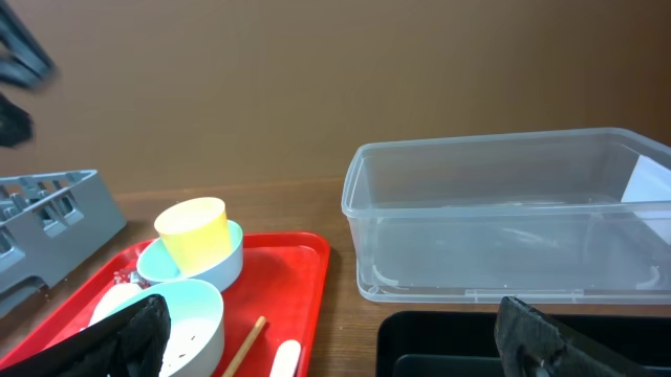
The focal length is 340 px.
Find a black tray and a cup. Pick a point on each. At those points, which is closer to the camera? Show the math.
Black tray: pixel (434, 344), depth ≈ 27.2 cm
Cup: pixel (192, 224), depth ≈ 35.3 cm
Comparison: 27.2 < 35.3
Closer to the camera: black tray
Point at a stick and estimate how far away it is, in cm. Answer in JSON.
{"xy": [236, 361], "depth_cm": 28.9}
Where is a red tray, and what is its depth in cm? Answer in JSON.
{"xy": [276, 289], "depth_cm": 37.5}
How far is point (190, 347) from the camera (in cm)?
30.4
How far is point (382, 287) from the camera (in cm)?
35.6
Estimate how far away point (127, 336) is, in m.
0.076
